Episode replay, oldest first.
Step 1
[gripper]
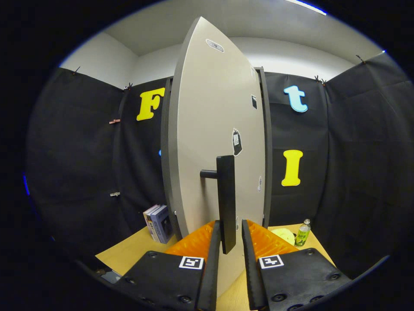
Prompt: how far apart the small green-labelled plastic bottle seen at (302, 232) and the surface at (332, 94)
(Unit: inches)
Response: approx 45.9 inches

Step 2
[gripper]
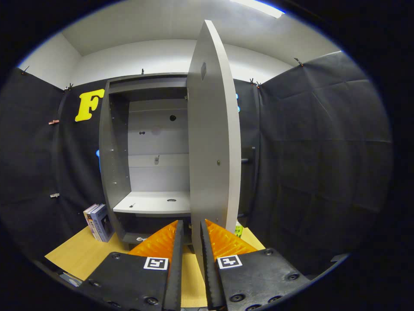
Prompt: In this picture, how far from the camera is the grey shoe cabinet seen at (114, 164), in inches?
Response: Looks like 20.0 inches.

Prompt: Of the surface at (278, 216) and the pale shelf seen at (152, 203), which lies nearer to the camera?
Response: Closer: the pale shelf seen at (152, 203)

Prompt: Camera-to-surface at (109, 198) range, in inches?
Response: It's about 16.8 inches away.

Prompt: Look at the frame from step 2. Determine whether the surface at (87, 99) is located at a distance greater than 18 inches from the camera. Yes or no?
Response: yes

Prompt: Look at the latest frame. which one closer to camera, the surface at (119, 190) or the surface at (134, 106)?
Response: The surface at (119, 190) is closer to the camera.

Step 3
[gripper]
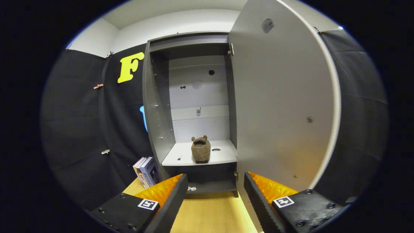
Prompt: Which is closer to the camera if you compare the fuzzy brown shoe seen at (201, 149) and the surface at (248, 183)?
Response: The surface at (248, 183).

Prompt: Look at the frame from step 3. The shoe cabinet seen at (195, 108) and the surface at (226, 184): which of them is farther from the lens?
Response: The shoe cabinet seen at (195, 108) is deeper.

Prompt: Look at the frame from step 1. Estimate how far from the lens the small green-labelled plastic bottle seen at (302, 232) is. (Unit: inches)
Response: It's about 18.1 inches away.

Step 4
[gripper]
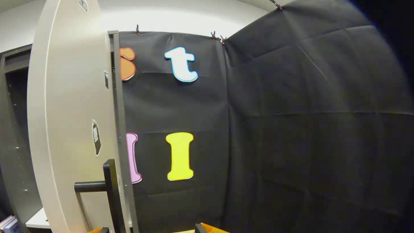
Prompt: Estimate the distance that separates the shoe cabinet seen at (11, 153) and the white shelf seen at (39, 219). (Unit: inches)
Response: I'd say 10.2 inches.

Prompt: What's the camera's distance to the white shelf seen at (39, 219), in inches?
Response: Roughly 12.0 inches.

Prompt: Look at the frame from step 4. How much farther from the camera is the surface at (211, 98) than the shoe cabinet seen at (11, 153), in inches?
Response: 33.1 inches farther.

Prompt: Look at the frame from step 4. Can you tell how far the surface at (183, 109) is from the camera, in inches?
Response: 42.4 inches from the camera.

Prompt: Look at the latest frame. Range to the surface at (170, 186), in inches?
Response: Looks like 38.9 inches.

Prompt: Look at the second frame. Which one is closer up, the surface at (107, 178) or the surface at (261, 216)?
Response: The surface at (107, 178) is nearer.

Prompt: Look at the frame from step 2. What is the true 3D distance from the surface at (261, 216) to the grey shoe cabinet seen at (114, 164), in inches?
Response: Close to 47.0 inches.

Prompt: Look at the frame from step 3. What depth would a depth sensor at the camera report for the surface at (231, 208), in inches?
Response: I'd estimate 16.8 inches.

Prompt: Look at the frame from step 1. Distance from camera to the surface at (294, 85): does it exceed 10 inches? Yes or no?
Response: yes

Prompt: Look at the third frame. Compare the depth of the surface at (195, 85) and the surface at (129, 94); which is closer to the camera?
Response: The surface at (195, 85) is nearer the lens.

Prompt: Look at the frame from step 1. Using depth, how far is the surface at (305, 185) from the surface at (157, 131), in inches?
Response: The distance is about 47.4 inches.

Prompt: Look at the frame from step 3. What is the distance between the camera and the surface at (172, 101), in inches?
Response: Somewhere near 27.5 inches.

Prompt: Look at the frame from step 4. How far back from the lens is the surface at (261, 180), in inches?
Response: The camera is 36.7 inches from the surface at (261, 180).

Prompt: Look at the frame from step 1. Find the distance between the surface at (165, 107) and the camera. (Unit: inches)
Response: About 18.7 inches from the camera.

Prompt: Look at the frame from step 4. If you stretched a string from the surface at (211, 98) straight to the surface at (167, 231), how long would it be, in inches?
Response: Roughly 38.8 inches.

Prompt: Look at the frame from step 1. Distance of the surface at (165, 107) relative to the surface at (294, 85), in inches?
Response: Roughly 40.3 inches.

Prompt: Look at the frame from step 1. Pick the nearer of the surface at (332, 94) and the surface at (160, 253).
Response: The surface at (160, 253) is nearer.

